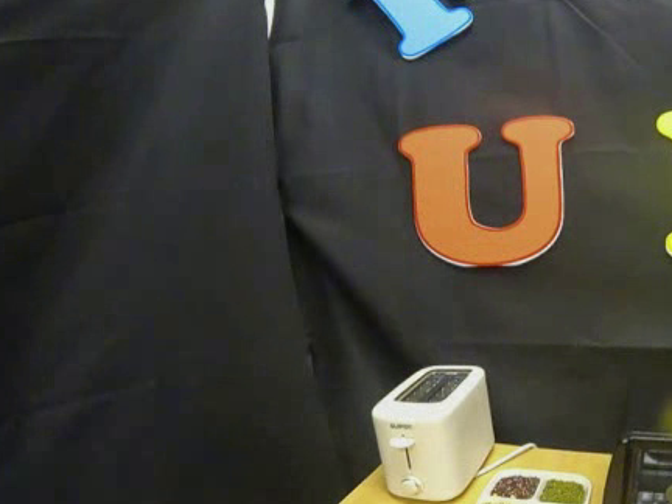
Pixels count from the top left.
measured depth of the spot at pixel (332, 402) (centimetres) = 101.1
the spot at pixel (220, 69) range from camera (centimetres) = 88.9
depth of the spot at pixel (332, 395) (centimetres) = 101.2
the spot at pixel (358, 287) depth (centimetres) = 95.4
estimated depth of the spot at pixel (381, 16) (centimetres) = 96.7
